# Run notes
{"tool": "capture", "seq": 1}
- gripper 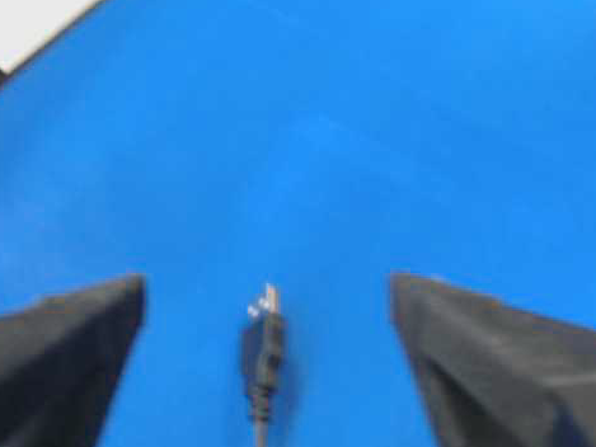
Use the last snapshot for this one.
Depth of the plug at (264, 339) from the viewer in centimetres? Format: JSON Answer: {"result_cm": 25.6}
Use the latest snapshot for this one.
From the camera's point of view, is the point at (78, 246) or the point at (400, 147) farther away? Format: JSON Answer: {"result": "point at (400, 147)"}
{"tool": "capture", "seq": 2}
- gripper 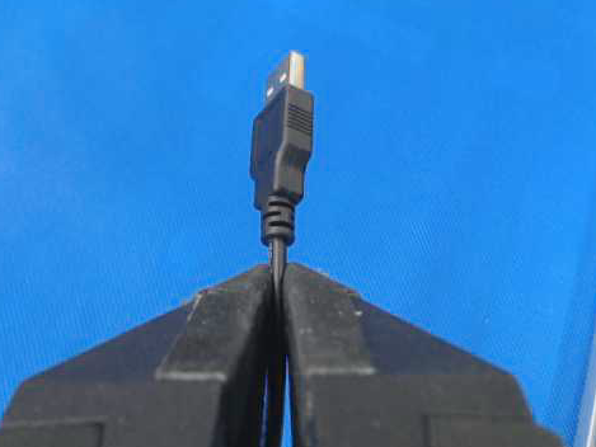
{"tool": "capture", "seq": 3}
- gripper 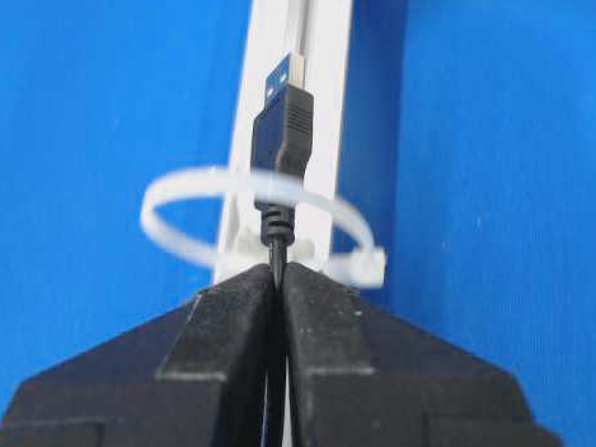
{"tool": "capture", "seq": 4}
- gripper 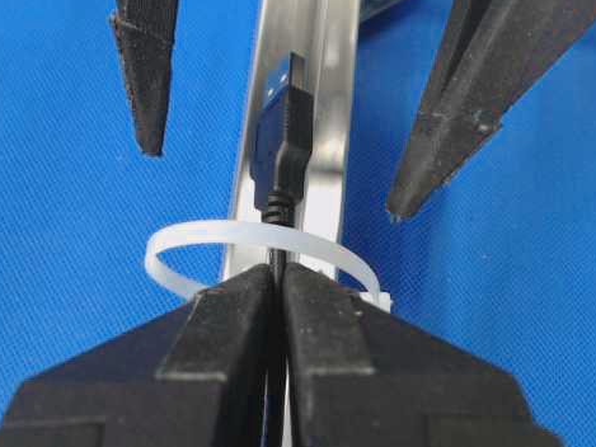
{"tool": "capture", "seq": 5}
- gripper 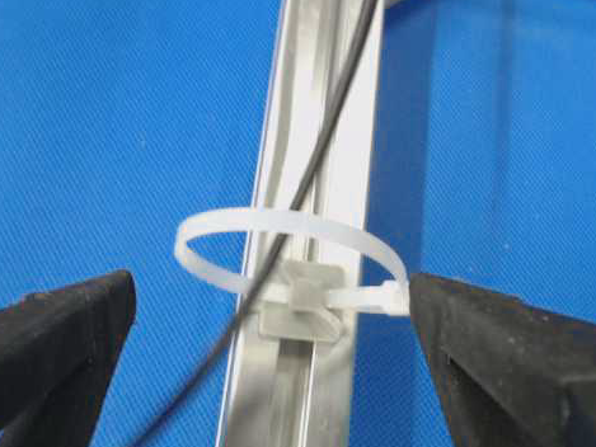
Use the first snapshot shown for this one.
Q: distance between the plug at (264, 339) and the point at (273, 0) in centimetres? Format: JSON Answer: {"result_cm": 21.0}
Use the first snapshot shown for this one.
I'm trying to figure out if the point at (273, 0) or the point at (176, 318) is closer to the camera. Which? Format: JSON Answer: {"result": "point at (176, 318)"}
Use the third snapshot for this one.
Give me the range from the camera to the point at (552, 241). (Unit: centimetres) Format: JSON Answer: {"result_cm": 25.1}
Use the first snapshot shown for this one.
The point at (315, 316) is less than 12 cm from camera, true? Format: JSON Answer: {"result": false}
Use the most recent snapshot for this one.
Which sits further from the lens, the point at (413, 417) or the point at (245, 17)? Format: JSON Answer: {"result": "point at (245, 17)"}
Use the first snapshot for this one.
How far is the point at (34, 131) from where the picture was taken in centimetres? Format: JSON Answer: {"result_cm": 31.9}
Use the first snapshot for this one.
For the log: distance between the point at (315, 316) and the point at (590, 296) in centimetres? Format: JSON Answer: {"result_cm": 11.1}
